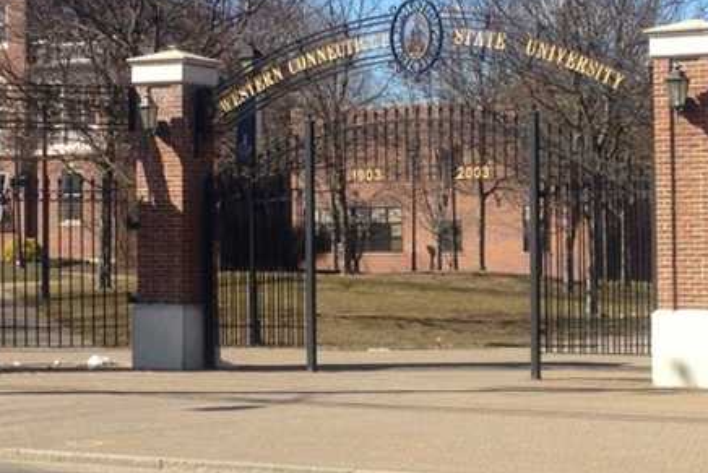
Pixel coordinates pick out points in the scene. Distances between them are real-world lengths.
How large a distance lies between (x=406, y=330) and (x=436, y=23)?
10.3 m

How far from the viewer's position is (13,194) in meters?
23.9

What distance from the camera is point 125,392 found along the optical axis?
1970 cm

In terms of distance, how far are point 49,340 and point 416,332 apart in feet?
25.1

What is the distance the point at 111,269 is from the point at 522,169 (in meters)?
10.2

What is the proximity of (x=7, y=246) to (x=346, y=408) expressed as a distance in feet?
131

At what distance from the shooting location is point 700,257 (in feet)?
64.4

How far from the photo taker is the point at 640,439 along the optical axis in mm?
14695

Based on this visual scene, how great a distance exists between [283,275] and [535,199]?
30.9ft

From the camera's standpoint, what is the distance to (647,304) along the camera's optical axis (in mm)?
32788

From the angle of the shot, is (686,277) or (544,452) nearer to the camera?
(544,452)

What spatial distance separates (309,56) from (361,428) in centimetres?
842

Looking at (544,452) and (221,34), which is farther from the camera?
(221,34)

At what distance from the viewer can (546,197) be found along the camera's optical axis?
22826 millimetres

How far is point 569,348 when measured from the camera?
26514 mm

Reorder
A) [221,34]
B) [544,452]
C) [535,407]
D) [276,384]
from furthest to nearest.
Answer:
[221,34]
[276,384]
[535,407]
[544,452]

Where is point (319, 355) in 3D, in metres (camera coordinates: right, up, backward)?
(-0.61, -2.08, -26.81)

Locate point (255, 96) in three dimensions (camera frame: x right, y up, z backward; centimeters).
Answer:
(-149, 212, -2311)

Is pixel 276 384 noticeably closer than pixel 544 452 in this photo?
No

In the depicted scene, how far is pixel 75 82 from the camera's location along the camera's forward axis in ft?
111

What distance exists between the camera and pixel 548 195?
22.2 metres

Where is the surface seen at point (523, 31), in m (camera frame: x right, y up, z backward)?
(3.23, 3.89, -29.05)

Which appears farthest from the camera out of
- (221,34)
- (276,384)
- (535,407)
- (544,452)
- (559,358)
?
(221,34)
